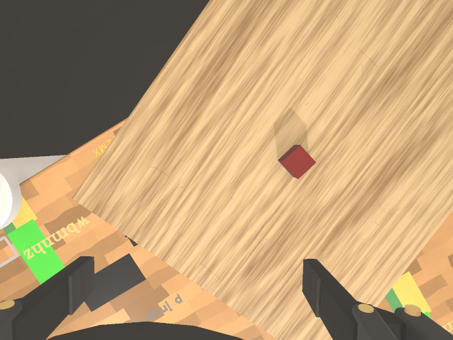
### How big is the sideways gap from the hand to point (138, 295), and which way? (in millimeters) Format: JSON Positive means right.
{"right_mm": -97}

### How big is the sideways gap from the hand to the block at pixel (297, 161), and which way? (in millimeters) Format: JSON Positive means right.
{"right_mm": 98}

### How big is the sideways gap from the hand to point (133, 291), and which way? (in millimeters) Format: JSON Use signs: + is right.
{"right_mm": -103}

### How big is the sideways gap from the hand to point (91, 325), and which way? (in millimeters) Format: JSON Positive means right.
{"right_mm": -158}

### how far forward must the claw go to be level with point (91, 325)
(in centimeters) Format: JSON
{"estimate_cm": 23.7}

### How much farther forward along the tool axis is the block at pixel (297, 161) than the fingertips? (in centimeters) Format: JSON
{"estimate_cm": 21.0}

